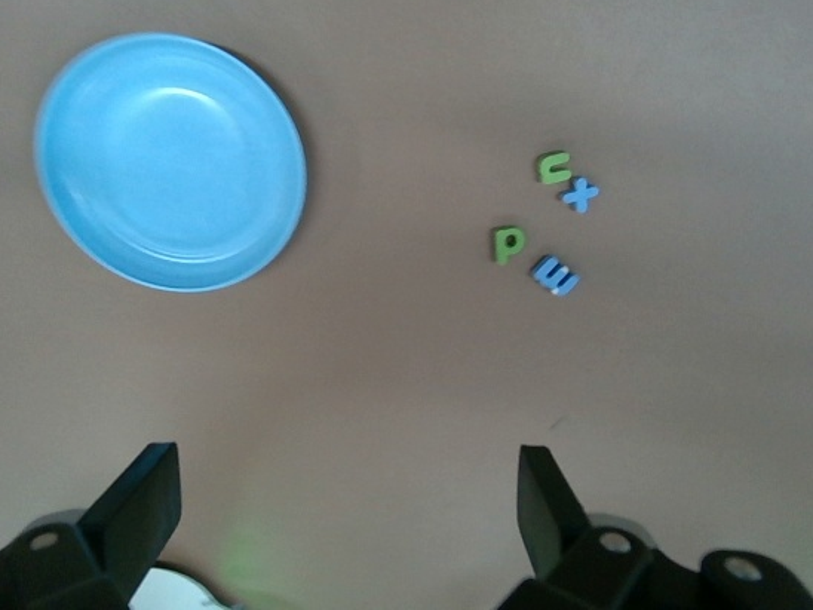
1. narrower than 0.08 m, the blue plate @ (174, 172)? (Y/N)
N
2. Please tell me the depth of the small green letter @ (509, 239) as seen from the camera. [m] Tell me briefly.
Somewhere near 0.495 m.
3. camera to the blue plate @ (174, 172) distance pls
[m] Answer in a sentence.
Its depth is about 0.456 m.
